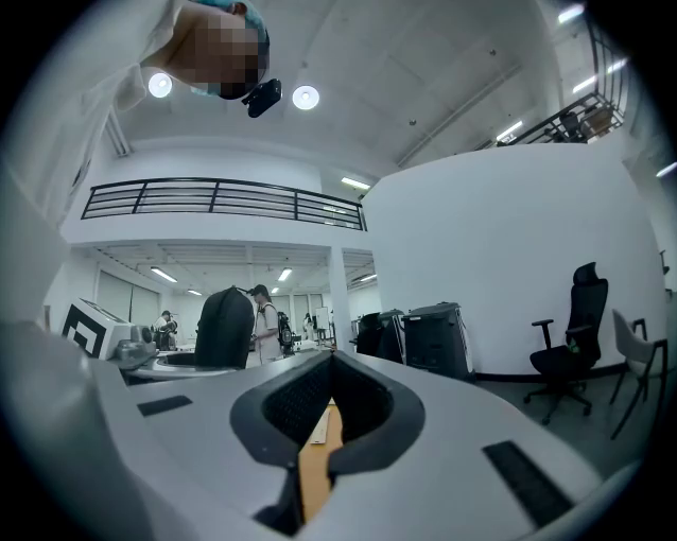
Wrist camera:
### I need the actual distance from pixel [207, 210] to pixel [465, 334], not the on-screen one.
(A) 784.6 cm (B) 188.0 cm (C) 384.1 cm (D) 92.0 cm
C

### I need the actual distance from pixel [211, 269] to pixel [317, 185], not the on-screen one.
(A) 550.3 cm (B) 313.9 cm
B

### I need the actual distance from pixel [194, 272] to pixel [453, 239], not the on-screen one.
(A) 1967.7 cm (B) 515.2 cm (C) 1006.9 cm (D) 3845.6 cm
B

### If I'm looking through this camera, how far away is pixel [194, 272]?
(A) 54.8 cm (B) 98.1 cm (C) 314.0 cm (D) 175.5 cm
C

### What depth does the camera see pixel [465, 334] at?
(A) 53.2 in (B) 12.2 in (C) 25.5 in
A

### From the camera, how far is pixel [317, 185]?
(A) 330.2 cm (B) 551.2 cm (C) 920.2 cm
A

